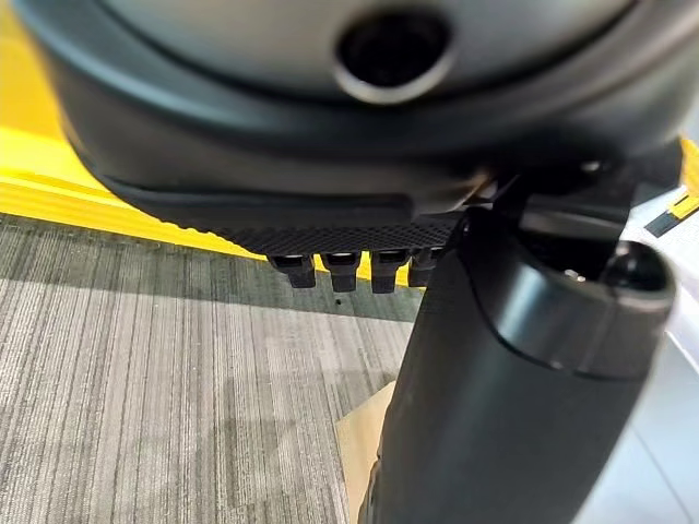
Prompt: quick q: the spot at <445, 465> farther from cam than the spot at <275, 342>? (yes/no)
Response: no

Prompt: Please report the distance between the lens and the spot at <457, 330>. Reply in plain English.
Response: Looks like 66 millimeters.

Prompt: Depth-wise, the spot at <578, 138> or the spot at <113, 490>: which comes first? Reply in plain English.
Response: the spot at <578, 138>

